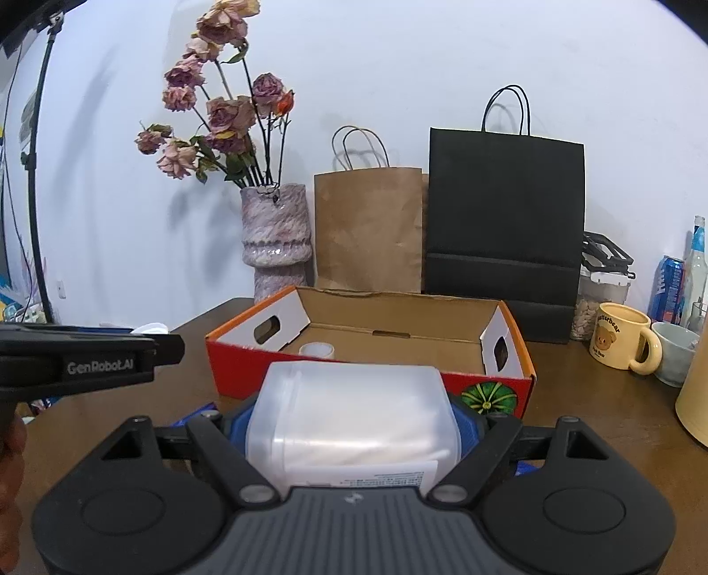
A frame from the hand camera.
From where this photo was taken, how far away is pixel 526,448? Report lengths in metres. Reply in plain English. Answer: Pixel 526,448 appears at a camera distance of 0.083 metres.
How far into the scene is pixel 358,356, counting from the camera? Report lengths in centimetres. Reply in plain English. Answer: From where the picture was taken, pixel 358,356 is about 45.0 centimetres away.
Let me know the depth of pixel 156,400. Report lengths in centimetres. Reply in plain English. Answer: In camera coordinates, pixel 156,400 has a depth of 33.4 centimetres.
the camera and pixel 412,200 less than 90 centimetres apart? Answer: Yes.
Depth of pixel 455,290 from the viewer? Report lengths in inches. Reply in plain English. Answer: Seen from the camera, pixel 455,290 lies at a depth of 19.6 inches.
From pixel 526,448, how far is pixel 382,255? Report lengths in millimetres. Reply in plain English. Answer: The direct distance between pixel 526,448 and pixel 382,255 works out to 493 millimetres.
